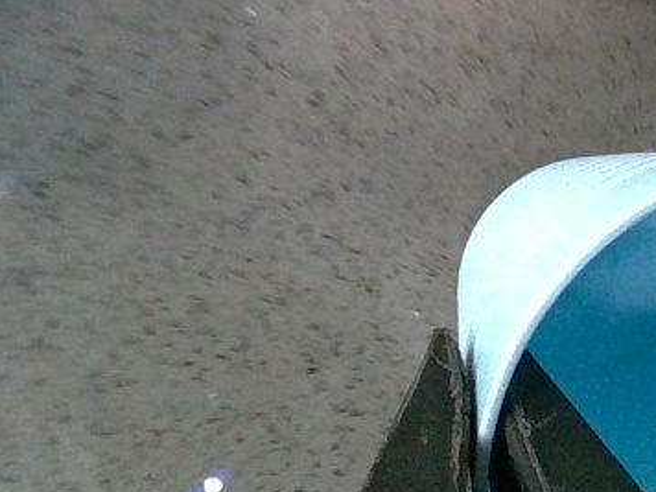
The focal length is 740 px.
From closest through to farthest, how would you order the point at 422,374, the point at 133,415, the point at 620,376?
the point at 422,374
the point at 620,376
the point at 133,415

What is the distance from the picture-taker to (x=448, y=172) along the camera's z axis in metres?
0.219

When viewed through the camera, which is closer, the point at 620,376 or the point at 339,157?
the point at 620,376

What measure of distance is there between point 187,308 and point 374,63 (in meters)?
0.091

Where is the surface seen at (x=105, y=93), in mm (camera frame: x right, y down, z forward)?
(-64, -45, 219)

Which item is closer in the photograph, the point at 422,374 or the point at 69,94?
the point at 422,374

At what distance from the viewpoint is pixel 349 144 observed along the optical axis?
8.62 inches

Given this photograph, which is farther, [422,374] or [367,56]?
[367,56]

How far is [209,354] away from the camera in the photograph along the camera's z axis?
0.712 feet

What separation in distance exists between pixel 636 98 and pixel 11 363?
0.200 m

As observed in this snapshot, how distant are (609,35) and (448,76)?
0.177 ft

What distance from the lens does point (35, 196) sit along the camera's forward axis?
21.8 centimetres

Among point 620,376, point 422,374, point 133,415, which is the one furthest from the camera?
point 133,415

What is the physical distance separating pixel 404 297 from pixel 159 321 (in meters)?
0.070

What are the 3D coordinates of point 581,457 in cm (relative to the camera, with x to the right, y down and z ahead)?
(2.6, 2.1, 7.3)

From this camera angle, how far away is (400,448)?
7.7 centimetres

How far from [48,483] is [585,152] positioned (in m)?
0.181

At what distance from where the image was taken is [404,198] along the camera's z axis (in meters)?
0.219

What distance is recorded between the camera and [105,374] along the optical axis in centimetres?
21.7

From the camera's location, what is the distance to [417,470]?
73 mm

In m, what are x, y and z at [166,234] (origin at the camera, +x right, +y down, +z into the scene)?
(-0.046, -0.004, 0.218)

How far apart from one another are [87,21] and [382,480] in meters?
0.188

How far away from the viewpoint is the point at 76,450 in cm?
21.6
